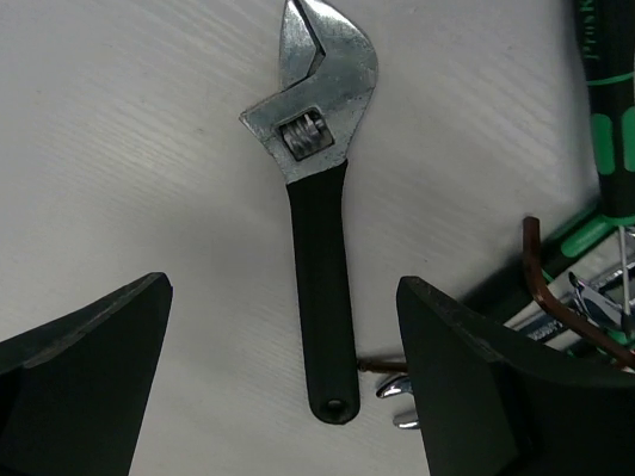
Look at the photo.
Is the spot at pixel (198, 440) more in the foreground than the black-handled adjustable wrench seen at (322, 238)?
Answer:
no
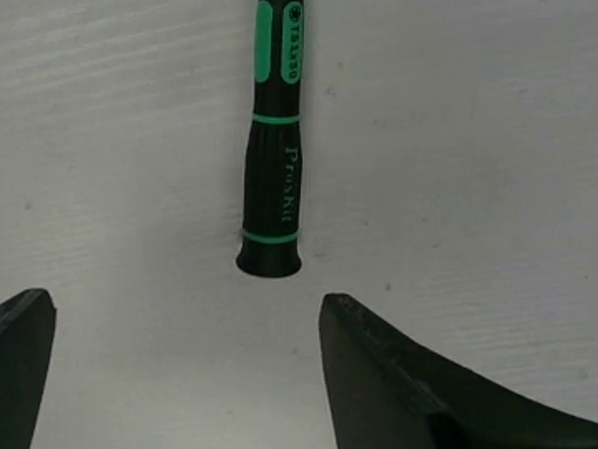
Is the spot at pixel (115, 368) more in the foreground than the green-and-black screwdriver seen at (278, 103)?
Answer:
no
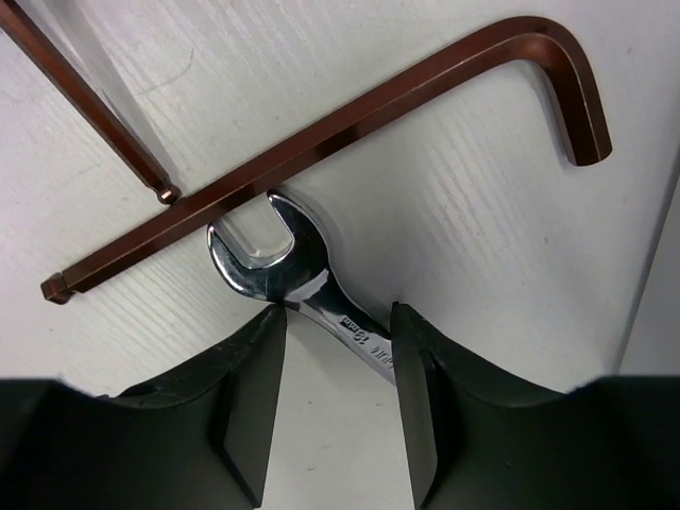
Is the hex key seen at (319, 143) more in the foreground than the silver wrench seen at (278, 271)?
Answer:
yes
